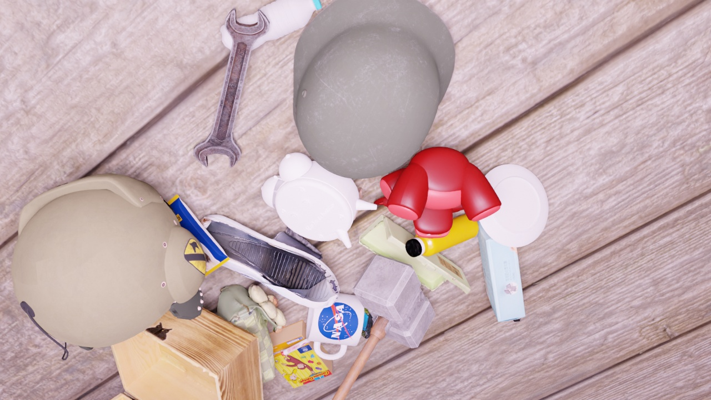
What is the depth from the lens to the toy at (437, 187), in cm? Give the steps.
Opposite edges: (400, 217), (474, 165)
Real size across the line of sight ≈ 13.7 cm
Size in the image = √((474 - 400)² + (217 - 165)²) = 90 px
Focal length ≈ 510 px
Depth = focal length · real size / size in the image = 510 · 13.7 / 90 = 77.6 cm
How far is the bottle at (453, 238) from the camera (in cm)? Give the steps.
Opposite edges: (407, 253), (477, 222)
Real size across the line of sight ≈ 12.5 cm
Size in the image = √((477 - 407)² + (253 - 222)²) = 77 px
Depth = focal length · real size / size in the image = 510 · 12.5 / 77 = 82.8 cm
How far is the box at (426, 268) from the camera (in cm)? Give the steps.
Opposite edges: (368, 227), (468, 293)
Real size across the line of sight ≈ 20.6 cm
Size in the image = √((468 - 368)² + (293 - 227)²) = 120 px
Depth = focal length · real size / size in the image = 510 · 20.6 / 120 = 87.5 cm
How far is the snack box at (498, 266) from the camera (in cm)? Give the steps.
Opposite edges: (483, 229), (497, 320)
Real size across the line of sight ≈ 16.2 cm
Size in the image = √((497 - 483)² + (320 - 229)²) = 92 px
Depth = focal length · real size / size in the image = 510 · 16.2 / 92 = 89.8 cm
